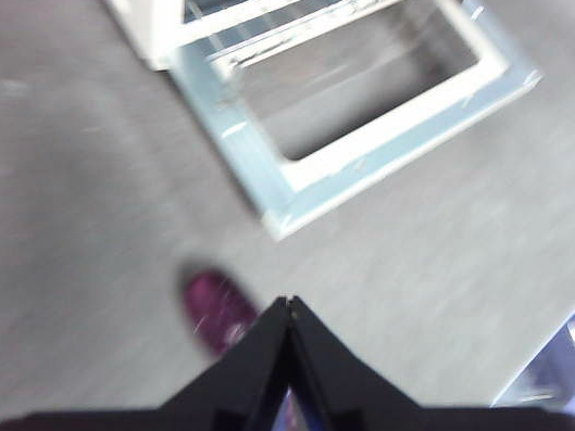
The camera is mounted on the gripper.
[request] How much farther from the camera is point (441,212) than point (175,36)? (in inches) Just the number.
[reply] 3.0
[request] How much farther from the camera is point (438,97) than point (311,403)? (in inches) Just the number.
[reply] 12.6
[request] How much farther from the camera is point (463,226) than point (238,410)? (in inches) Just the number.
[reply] 13.9
